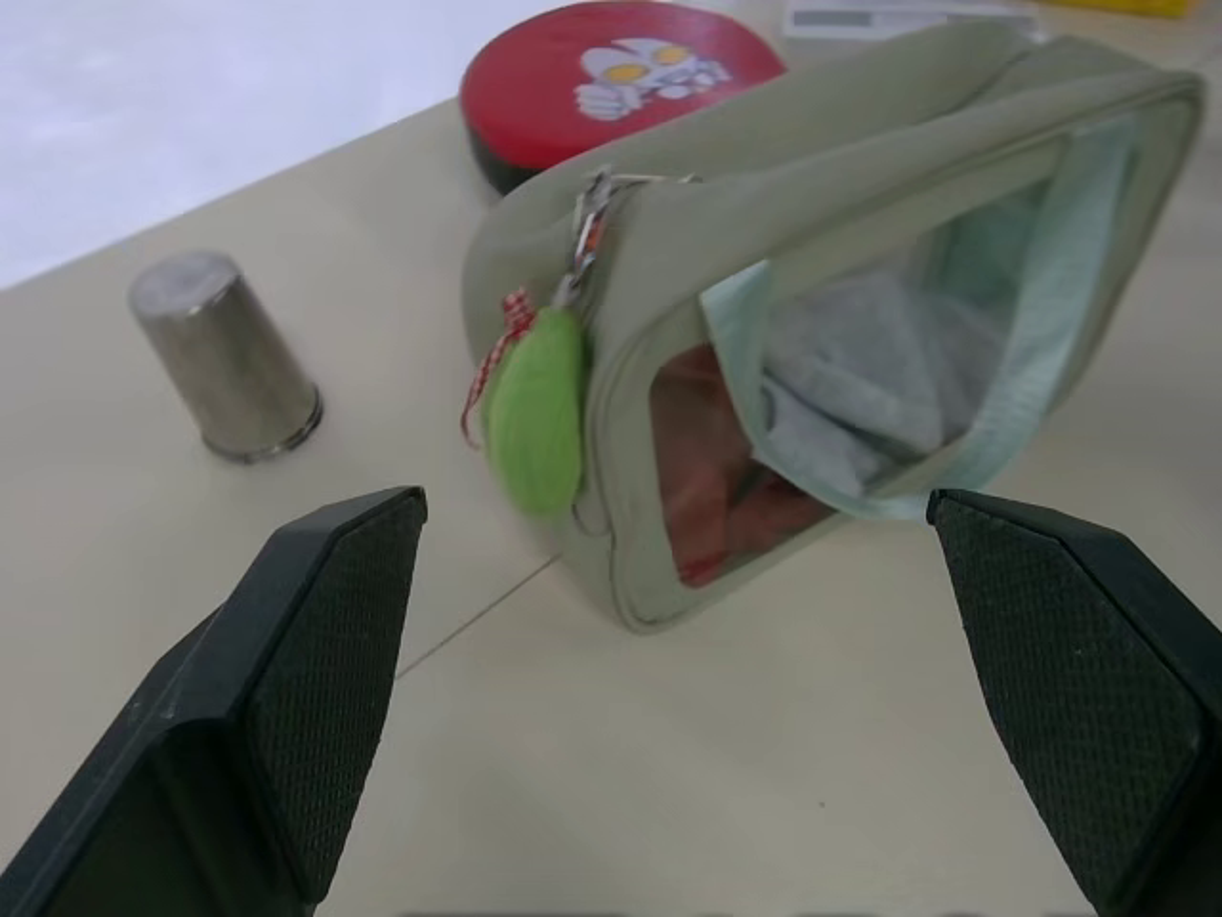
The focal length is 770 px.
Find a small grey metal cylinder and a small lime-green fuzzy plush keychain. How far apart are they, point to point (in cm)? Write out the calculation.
Small grey metal cylinder: at (226, 356), depth ≈ 34.3 cm
Small lime-green fuzzy plush keychain: at (537, 405), depth ≈ 19.5 cm
Difference across the image ≈ 15.9 cm
Depth difference = 34.3 − 19.5 = 14.8 cm
Total distance = √(difference across the image² + depth difference²) = √(15.9² + 14.8²) = 21.7 cm
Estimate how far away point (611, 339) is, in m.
0.199
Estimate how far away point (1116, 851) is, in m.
0.067
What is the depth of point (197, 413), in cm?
36.9
